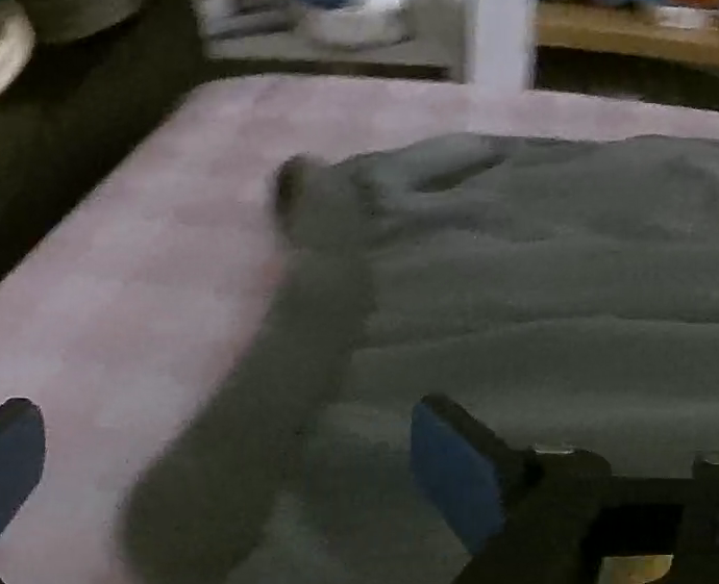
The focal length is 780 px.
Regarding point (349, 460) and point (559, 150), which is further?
point (559, 150)

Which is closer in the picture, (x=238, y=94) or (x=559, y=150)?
(x=559, y=150)

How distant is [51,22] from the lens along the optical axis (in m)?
0.399

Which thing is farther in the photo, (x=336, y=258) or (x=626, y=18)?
(x=626, y=18)

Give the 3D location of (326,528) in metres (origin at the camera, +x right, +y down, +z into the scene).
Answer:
(-0.007, 0.056, 0.178)

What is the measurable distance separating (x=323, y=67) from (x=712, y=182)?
30.9cm

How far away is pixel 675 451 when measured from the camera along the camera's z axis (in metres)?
0.201

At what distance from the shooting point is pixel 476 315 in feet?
0.781

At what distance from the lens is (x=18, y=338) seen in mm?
266

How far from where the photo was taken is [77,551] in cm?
19.1

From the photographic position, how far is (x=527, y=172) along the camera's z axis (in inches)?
13.68

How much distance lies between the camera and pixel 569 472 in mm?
98

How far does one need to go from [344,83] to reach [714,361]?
0.335 m

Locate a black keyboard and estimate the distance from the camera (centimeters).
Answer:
(21, 149), 34.4 centimeters

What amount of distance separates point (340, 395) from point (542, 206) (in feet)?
0.504

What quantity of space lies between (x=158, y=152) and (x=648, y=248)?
262mm

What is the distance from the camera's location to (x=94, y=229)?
1.094 feet

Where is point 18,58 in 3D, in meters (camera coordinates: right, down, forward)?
(-0.179, -0.123, 0.371)
